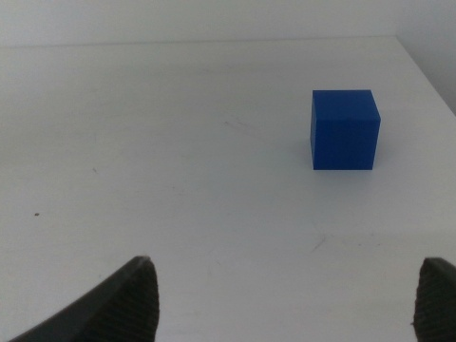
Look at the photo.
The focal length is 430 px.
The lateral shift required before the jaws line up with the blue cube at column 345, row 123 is 0.056 meters right.
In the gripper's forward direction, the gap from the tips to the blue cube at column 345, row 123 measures 0.235 meters.
